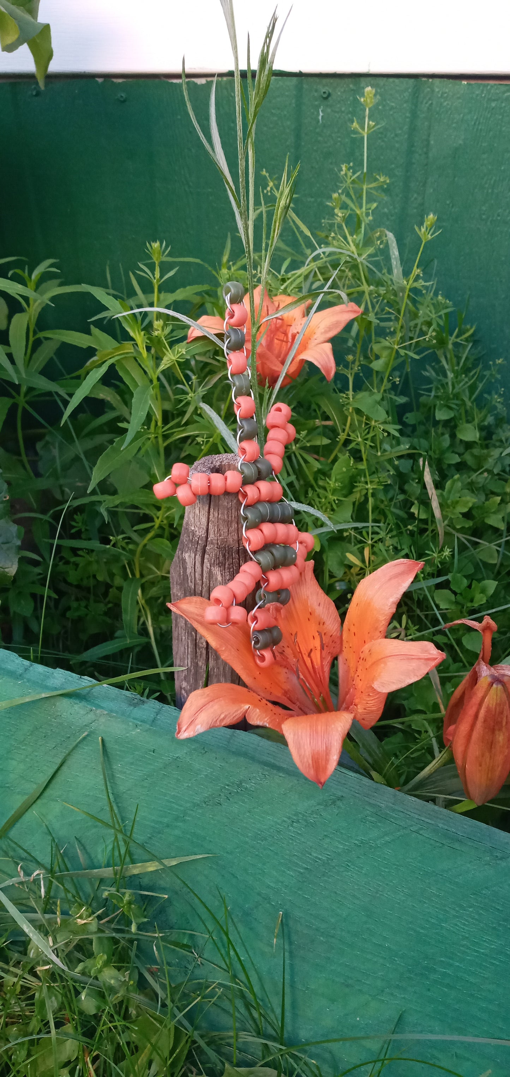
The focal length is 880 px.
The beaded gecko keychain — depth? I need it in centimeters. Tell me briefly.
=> The range from the camera to the beaded gecko keychain is 37.1 cm.
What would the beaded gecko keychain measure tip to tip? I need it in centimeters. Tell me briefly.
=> Physically, the beaded gecko keychain is about 16.2 cm in length.
